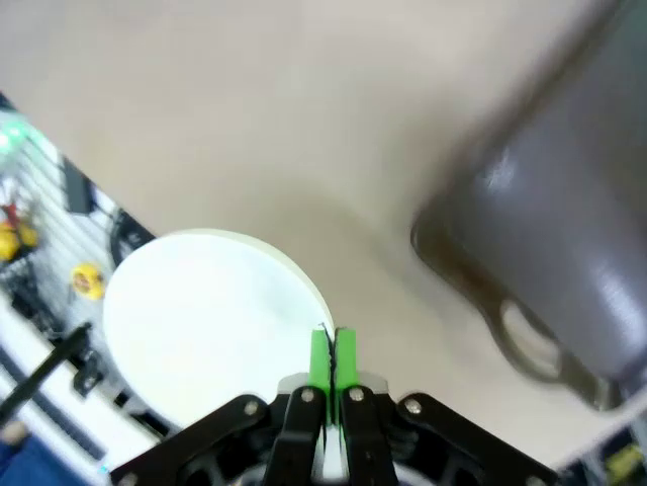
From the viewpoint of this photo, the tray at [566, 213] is 8.3 inches away.
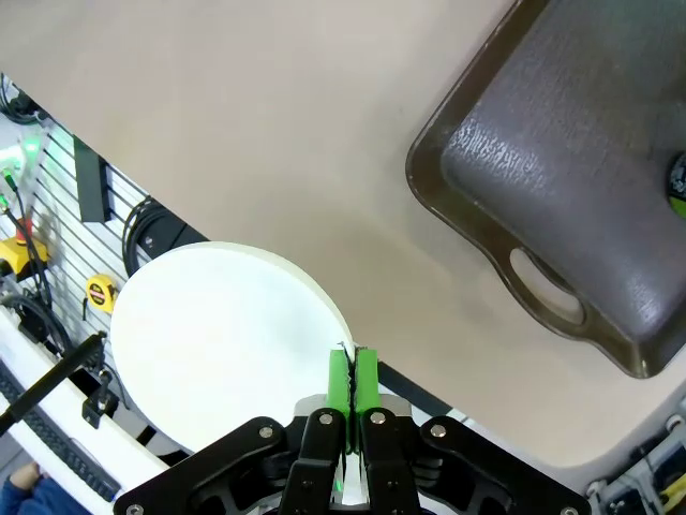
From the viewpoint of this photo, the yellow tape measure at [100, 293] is 21.4 inches away.
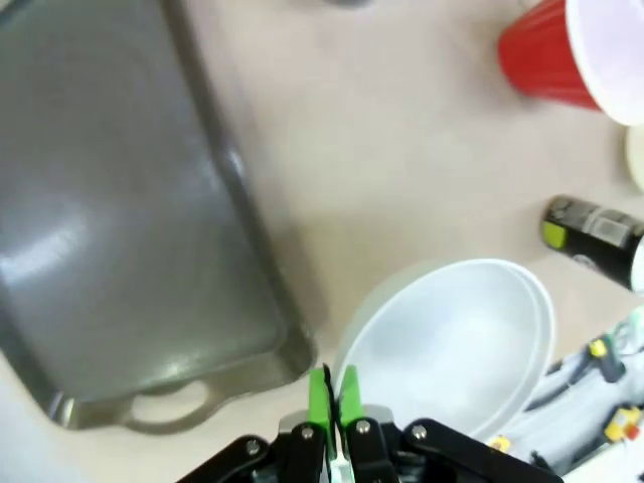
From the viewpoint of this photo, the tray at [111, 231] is 8.9 inches away.
